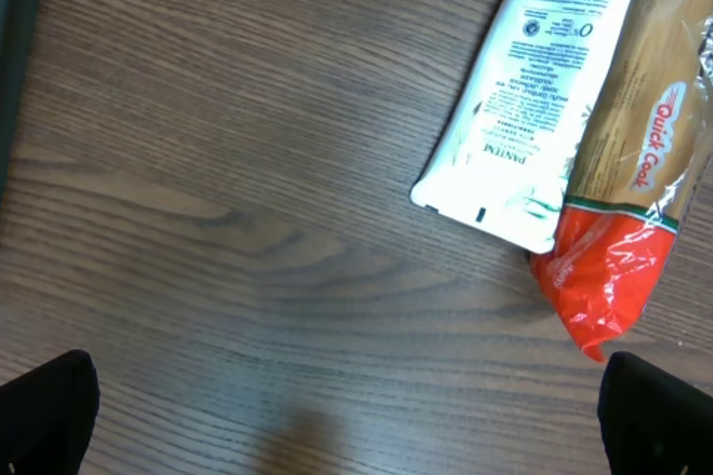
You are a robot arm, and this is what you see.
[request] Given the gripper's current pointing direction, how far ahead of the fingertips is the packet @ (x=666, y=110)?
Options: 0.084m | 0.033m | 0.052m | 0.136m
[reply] 0.136m
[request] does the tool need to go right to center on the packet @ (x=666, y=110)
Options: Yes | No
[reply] Yes
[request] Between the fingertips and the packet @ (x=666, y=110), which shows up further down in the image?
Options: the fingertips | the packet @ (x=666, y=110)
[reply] the fingertips
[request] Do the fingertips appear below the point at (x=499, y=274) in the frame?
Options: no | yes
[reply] yes
